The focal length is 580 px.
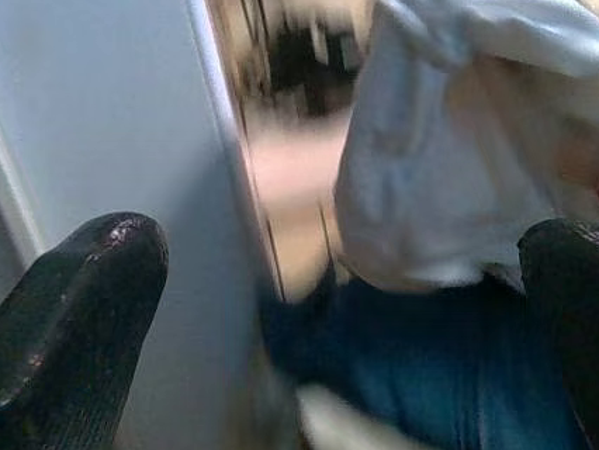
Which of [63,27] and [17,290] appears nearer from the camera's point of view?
[17,290]

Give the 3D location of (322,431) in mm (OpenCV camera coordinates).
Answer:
(12, 108, 307)

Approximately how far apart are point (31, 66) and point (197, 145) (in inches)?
4.08

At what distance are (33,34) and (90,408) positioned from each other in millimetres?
296

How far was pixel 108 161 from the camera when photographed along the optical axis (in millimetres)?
346

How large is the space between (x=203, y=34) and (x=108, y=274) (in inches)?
10.92

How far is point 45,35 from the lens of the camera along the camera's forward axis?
0.312 meters

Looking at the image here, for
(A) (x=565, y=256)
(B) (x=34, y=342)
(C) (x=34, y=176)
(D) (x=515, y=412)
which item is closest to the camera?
(B) (x=34, y=342)

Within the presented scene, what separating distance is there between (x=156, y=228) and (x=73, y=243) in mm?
20

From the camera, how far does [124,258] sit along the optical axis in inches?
3.37

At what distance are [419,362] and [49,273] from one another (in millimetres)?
247

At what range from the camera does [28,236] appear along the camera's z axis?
1.161 feet

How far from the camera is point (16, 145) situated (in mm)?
330

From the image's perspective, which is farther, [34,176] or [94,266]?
[34,176]

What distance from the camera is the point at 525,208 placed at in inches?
11.15

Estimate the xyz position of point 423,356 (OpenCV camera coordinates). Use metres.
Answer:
(0.063, 0.066, 0.295)

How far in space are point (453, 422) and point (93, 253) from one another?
23.7 cm

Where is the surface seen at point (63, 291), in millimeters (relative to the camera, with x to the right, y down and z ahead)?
(-29, 8, 70)

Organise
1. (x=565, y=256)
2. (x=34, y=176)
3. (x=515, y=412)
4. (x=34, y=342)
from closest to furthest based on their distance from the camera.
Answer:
(x=34, y=342) → (x=565, y=256) → (x=515, y=412) → (x=34, y=176)

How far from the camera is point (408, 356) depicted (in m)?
0.299

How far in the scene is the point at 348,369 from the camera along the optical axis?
0.314 m

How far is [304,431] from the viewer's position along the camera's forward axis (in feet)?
1.030

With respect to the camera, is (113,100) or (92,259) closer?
(92,259)
